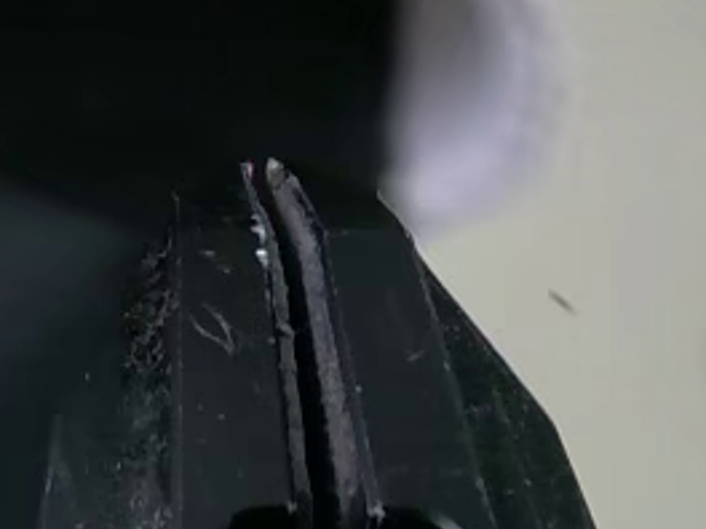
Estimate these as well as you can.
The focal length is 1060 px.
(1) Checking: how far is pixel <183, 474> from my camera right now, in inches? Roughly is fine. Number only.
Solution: 2
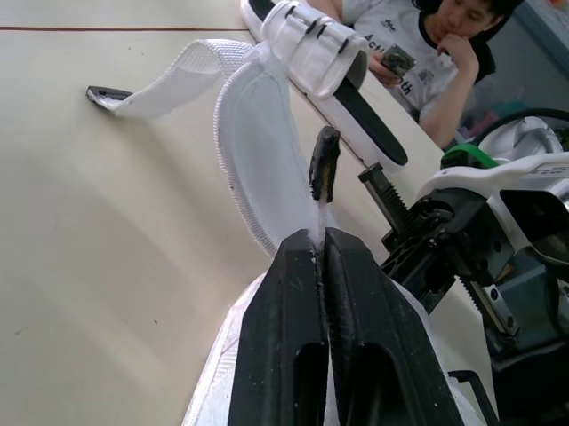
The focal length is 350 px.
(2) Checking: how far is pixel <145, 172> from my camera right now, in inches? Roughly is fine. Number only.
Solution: 7
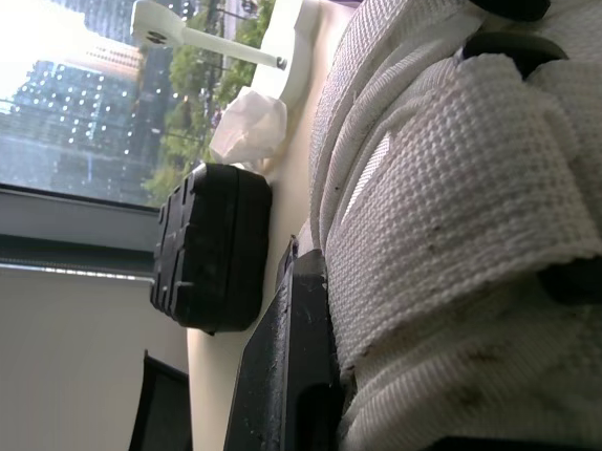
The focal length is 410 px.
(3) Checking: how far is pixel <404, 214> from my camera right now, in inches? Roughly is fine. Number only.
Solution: 2
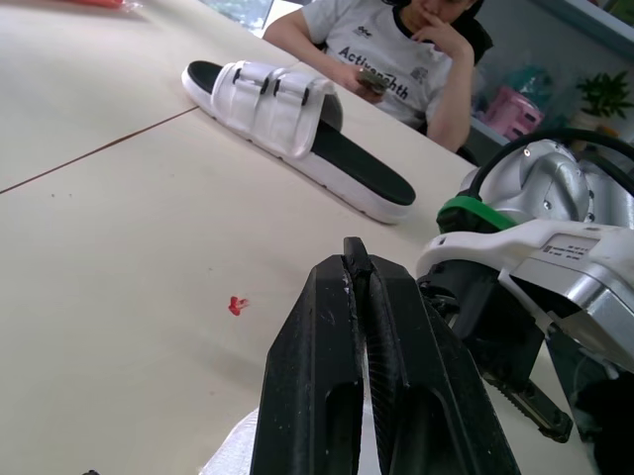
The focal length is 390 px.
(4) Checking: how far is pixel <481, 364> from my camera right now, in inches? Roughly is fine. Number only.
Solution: 6
